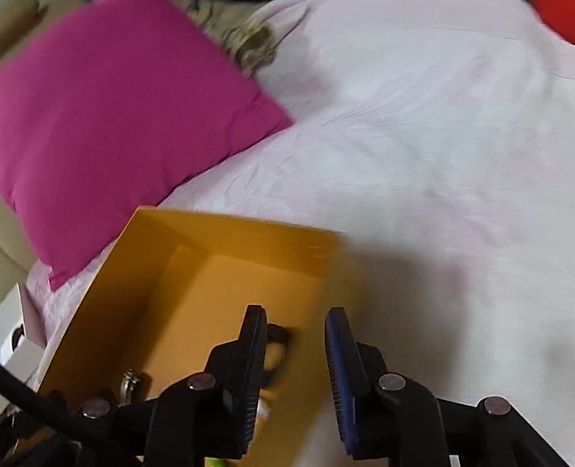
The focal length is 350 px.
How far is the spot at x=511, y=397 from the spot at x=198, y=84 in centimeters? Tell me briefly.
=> roughly 43.1 centimeters
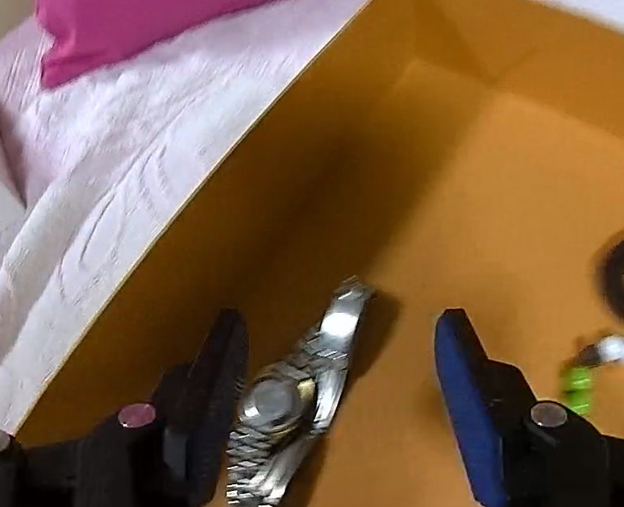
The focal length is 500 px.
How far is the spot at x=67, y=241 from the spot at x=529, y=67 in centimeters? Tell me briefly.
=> roughly 23.7 centimeters
